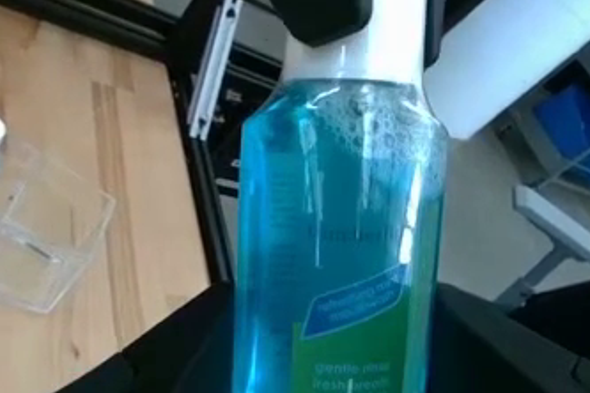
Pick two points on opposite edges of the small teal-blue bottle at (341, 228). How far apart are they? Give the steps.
Actual size ≈ 3.3 cm
Opposite edges: (240, 222), (438, 234)
Size in pixels = √((438 − 240)² + (234 − 222)²) = 198 px
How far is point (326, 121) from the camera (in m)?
0.088
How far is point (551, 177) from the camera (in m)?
3.493
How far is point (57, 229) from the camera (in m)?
0.440
